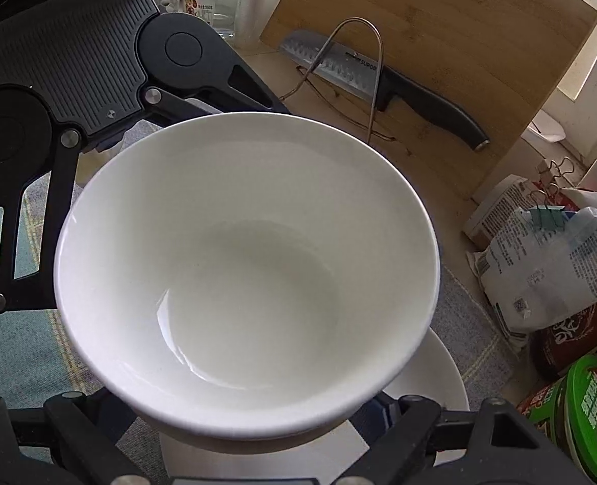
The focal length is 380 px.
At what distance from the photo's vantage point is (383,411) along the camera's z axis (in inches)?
3.89

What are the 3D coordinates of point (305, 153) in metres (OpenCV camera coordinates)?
(0.003, -0.031, 0.129)

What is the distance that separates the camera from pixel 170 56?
0.140 meters

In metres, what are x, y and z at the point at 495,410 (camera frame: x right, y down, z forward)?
(0.051, 0.039, 0.080)

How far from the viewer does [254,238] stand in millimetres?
140

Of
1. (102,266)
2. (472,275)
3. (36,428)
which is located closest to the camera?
(36,428)

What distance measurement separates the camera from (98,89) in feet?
0.407

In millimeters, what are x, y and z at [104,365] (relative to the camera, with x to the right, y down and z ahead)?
(-44, 28, 76)

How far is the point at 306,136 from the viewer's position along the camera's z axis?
0.127m

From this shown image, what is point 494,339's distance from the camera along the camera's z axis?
0.302m

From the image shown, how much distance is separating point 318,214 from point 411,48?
0.310m

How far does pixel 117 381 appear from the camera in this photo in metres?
0.073

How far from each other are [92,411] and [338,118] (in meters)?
0.457

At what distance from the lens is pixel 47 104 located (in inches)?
4.44

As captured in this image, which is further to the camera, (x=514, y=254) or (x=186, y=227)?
(x=514, y=254)

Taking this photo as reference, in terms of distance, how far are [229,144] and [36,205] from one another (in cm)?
26.6

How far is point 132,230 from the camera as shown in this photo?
0.114 metres

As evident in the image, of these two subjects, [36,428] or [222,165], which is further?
[222,165]

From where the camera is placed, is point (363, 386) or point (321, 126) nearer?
point (363, 386)

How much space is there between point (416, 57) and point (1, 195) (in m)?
0.375

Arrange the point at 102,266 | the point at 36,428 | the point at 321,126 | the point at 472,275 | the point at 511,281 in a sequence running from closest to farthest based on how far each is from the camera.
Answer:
the point at 36,428 < the point at 102,266 < the point at 321,126 < the point at 511,281 < the point at 472,275

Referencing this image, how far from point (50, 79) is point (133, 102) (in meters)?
0.035

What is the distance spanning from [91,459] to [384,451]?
0.057 metres
